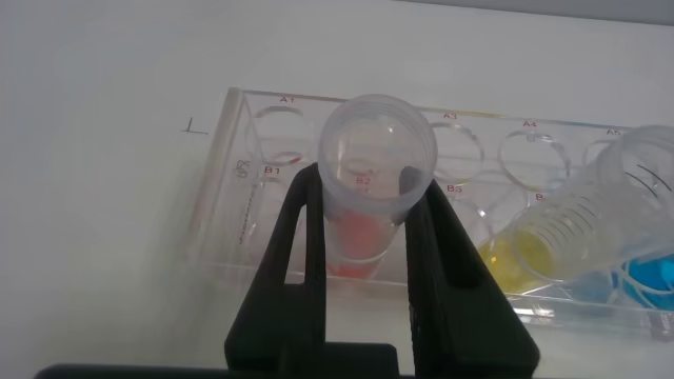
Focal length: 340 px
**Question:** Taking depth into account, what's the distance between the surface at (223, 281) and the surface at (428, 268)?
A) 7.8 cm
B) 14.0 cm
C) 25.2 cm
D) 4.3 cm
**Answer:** B

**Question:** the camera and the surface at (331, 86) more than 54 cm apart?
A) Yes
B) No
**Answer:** B

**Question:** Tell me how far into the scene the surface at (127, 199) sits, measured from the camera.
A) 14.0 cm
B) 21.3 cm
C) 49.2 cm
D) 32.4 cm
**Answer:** B

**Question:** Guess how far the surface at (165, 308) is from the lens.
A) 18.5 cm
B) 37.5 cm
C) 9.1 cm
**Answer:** A

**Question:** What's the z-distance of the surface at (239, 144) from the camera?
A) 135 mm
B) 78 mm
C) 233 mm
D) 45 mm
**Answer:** C

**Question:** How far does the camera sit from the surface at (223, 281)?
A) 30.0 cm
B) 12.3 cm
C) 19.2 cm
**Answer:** C

